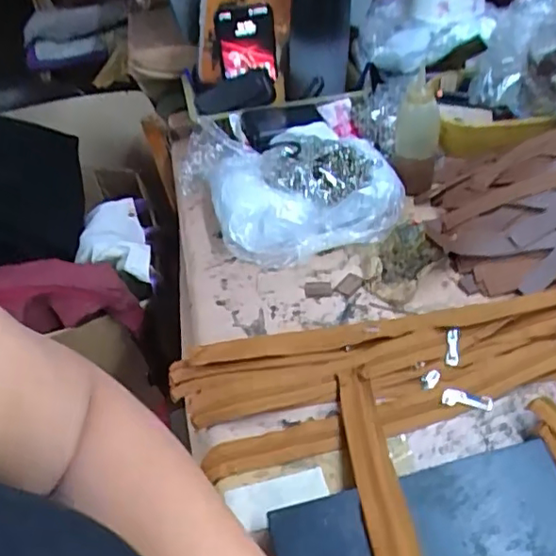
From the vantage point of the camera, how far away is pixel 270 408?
19.55 inches

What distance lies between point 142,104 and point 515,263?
61.4cm

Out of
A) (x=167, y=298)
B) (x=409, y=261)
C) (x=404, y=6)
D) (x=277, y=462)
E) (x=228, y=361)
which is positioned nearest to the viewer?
(x=277, y=462)

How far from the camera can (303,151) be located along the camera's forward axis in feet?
2.198

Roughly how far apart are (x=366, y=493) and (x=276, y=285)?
250 mm

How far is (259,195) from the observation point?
64.7 cm

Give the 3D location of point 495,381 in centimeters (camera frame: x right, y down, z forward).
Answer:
(18.5, 8.8, 50.3)

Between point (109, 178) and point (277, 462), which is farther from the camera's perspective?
point (109, 178)

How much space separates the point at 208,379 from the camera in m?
0.519

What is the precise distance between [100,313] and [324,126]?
354 millimetres

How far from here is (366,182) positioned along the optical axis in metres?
0.650

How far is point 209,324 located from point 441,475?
25.9 centimetres

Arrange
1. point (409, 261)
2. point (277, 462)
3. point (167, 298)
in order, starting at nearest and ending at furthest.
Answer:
point (277, 462) < point (409, 261) < point (167, 298)

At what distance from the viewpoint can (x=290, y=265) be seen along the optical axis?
630 millimetres

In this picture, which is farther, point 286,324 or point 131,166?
point 131,166

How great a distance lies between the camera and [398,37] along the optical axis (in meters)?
0.825

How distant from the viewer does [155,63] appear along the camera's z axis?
94.7 centimetres

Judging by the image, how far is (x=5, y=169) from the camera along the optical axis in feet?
2.985

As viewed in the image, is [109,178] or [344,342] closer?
[344,342]

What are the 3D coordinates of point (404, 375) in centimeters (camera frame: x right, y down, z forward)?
(11.0, 8.5, 51.3)

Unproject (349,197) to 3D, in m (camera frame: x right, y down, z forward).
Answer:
(0.077, -0.087, 0.640)

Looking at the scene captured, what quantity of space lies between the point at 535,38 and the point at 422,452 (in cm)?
53.0

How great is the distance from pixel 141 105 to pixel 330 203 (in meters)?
0.433
